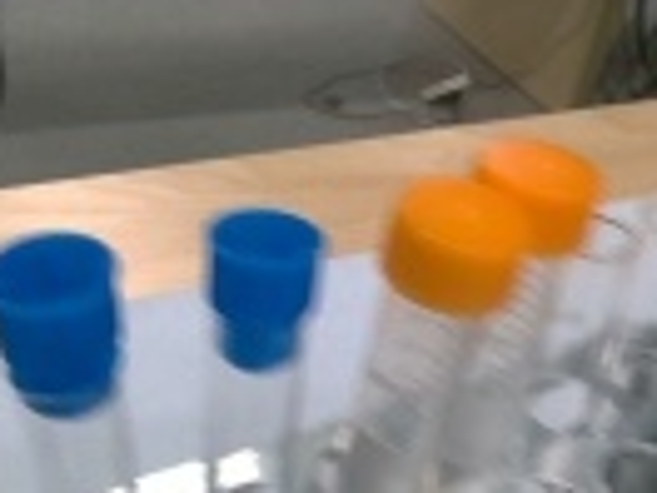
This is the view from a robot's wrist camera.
- For this image, determine the depth of the blue caps @ column 52, row 311.
- 13 cm.
- Do you think the point at column 231, row 37 or the point at column 77, row 146 is closer to the camera?
- The point at column 77, row 146.
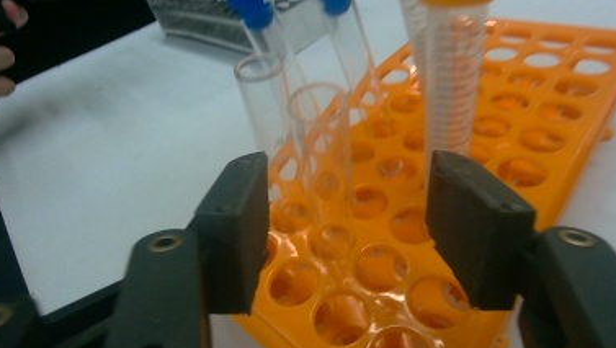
- For this image, determine the depth of the orange-capped ribbed tube @ column 455, row 77.
- 11 cm.
- Do you think the point at column 489, row 36 or the point at column 422, row 272 is closer to the camera?
- The point at column 422, row 272.
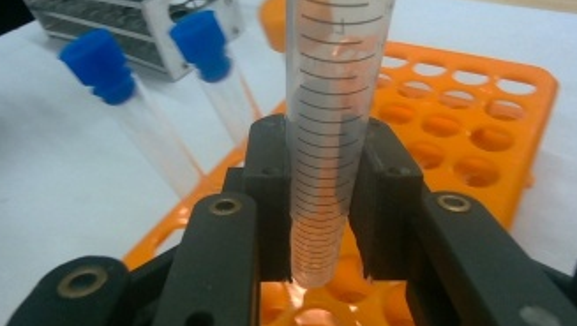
- For this image, determine the depth of the point at column 39, row 97.
- 36 cm.
- Do you think the orange-capped tube @ column 339, row 99 or the point at column 34, row 125 is closer to the camera?
- The orange-capped tube @ column 339, row 99.
